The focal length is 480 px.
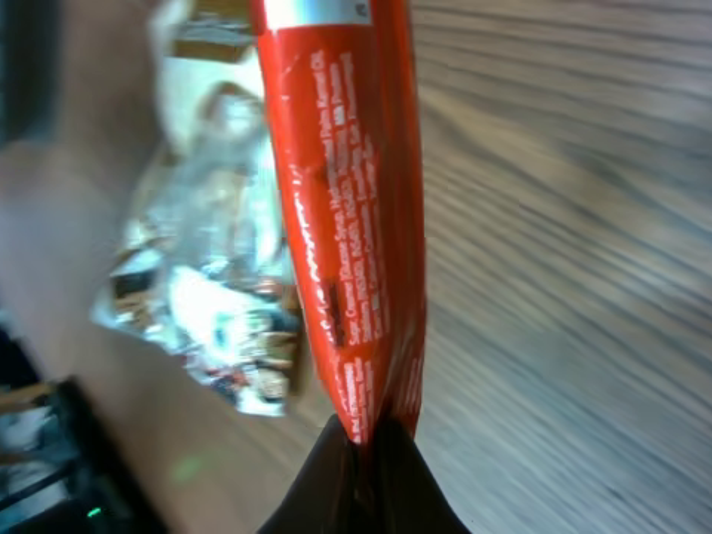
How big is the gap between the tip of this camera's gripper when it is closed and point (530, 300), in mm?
92

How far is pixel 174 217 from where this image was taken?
27.9cm

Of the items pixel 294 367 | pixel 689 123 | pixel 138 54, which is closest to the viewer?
pixel 689 123

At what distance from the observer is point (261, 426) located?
279mm

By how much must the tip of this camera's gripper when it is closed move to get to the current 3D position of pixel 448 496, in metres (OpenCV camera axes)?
(0.035, 0.060, 0.102)

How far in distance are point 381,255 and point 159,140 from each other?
0.918 feet

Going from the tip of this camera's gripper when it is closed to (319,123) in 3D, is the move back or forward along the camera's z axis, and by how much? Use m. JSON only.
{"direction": "back", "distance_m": 0.022}

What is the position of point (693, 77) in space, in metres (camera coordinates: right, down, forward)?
(0.091, -0.051, 0.125)

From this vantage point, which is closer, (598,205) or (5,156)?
(598,205)

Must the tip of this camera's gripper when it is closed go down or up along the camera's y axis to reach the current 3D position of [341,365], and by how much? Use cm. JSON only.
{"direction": "up", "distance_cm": 1.8}

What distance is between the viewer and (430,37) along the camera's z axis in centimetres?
17.6

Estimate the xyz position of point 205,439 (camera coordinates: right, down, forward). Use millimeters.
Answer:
(-100, 115, 324)

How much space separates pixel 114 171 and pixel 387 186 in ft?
1.129

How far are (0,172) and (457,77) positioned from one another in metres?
0.589

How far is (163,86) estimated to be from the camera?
25.3 centimetres

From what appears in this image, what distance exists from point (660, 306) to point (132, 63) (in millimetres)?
336

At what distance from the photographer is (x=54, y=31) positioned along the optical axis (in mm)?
397

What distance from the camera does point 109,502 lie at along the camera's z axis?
1.283ft

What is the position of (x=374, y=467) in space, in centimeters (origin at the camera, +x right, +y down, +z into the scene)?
(0.3, 3.3, 7.8)

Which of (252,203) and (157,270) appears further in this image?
(157,270)

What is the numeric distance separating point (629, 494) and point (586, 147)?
0.111 m

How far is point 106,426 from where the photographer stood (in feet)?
1.450

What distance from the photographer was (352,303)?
0.079 m

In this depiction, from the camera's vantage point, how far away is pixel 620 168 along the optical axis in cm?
14.0

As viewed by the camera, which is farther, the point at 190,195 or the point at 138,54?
the point at 138,54

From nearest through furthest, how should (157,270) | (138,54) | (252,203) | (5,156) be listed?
1. (252,203)
2. (157,270)
3. (138,54)
4. (5,156)

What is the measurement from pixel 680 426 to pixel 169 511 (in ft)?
1.198
